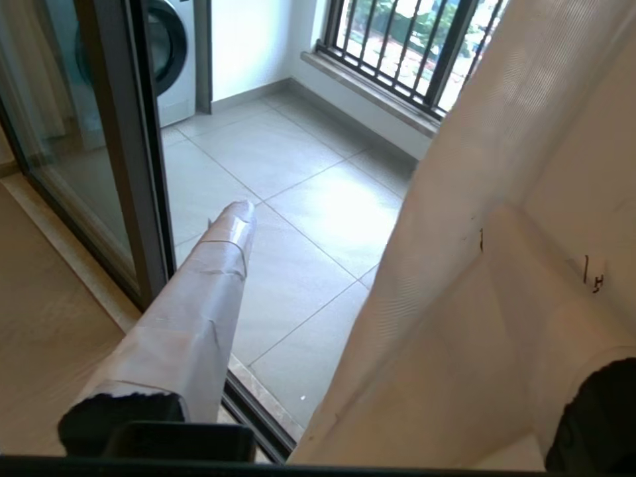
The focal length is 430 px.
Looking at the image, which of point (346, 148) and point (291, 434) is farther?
point (346, 148)

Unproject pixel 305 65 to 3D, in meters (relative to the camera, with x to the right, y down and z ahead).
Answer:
(-0.076, -1.037, 2.556)

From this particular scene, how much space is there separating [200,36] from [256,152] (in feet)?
2.023

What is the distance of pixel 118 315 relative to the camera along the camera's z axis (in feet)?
4.851

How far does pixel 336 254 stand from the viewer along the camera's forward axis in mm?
1889

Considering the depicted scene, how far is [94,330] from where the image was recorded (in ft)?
4.699

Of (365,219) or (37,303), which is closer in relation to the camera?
(37,303)

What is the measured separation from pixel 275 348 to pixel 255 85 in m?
1.667

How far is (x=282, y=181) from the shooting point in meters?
2.161

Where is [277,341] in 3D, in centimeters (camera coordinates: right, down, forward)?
(-15.0, 38.2, 157.8)

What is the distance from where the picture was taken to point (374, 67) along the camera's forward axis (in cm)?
237.4

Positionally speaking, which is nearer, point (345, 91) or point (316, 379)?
point (316, 379)

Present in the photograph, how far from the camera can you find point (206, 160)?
2194mm

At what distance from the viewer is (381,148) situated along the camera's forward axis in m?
2.453

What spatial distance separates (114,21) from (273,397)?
1.154 meters

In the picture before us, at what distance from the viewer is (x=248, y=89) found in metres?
2.540

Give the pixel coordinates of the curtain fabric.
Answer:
[473,145]

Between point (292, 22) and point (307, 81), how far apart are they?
0.335m
